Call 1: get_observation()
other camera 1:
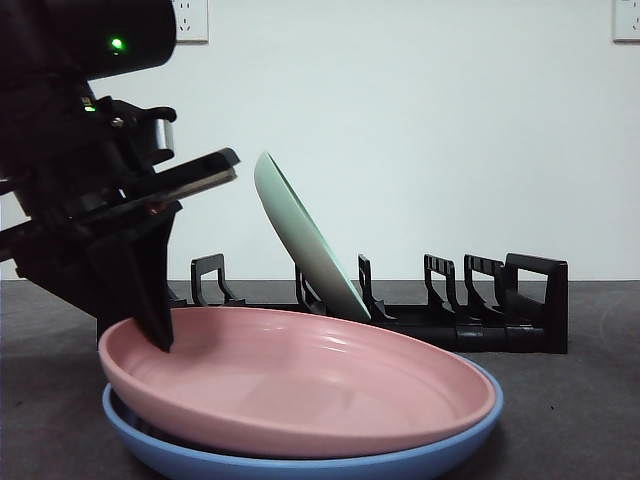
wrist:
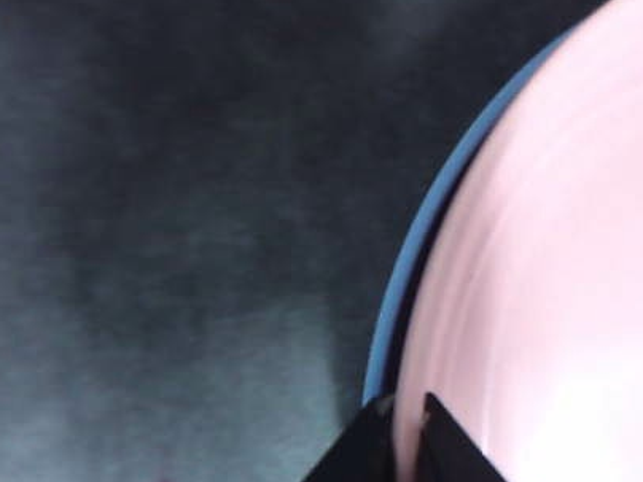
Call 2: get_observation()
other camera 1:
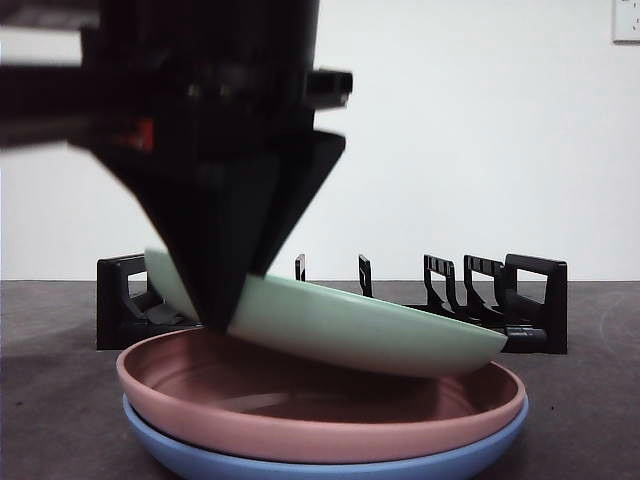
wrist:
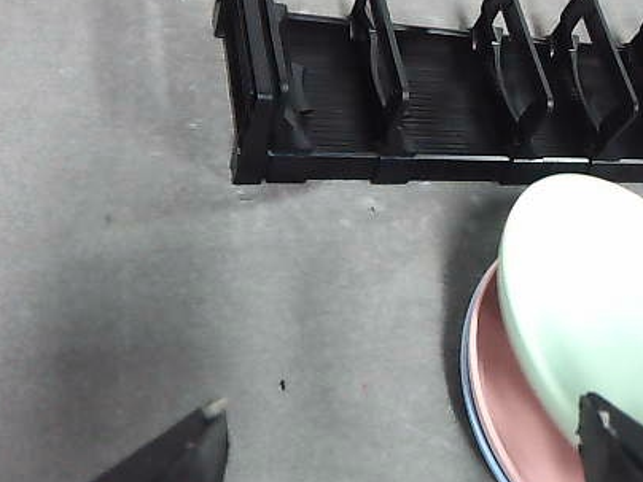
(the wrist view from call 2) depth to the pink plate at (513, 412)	38.0 cm
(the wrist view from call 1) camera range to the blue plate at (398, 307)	13.4 cm
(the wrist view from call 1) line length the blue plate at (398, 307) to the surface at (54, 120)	7.4 cm
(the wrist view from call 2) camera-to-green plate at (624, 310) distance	39.1 cm
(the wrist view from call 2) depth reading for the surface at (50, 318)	35.6 cm
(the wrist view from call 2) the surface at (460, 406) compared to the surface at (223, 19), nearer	the surface at (460, 406)
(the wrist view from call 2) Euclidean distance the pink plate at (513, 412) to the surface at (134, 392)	19.3 cm
